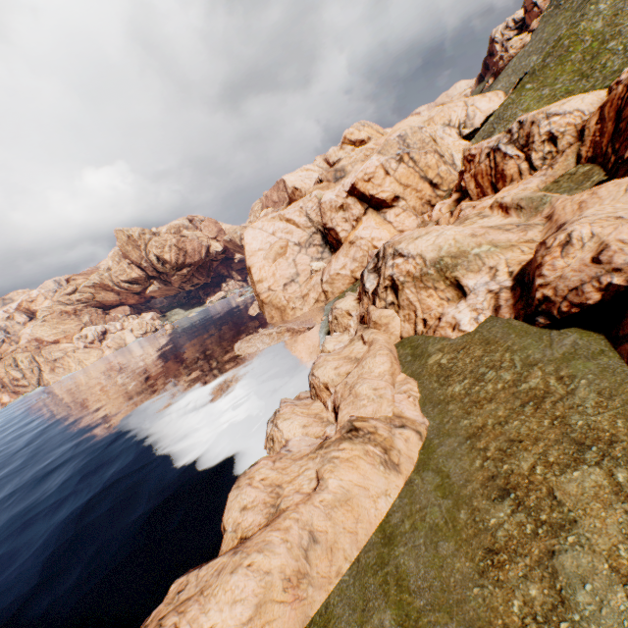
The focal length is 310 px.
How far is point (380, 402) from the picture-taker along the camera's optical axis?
1755 cm

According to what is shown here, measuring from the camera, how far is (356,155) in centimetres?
7238

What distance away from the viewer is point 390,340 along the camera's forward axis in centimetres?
2616

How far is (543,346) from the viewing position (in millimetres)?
15297

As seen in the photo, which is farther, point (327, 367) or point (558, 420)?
point (327, 367)

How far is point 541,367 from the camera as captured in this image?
14.5m

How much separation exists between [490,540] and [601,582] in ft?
9.21

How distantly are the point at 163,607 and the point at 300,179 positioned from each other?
269 ft

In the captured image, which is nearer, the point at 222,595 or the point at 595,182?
the point at 222,595

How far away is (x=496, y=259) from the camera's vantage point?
20.8 metres

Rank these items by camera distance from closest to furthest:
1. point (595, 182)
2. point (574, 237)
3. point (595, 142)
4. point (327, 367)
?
point (574, 237) < point (327, 367) < point (595, 182) < point (595, 142)

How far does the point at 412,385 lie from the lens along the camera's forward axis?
765 inches

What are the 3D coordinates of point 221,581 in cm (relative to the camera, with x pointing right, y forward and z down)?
(-275, 933, 794)

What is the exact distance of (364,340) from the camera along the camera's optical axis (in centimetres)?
2577

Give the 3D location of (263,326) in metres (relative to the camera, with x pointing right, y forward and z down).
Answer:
(-10.05, 62.47, 2.44)

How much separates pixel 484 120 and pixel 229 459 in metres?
82.7

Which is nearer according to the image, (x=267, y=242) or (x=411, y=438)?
(x=411, y=438)

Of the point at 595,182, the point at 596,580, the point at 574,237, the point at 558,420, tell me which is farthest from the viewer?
the point at 595,182

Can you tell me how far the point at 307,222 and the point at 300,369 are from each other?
41.7 m

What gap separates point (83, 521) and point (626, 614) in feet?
105

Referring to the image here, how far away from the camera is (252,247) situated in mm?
67188

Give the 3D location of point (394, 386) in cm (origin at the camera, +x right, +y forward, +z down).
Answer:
(505, 1958, 450)

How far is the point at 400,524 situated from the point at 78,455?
42137 millimetres
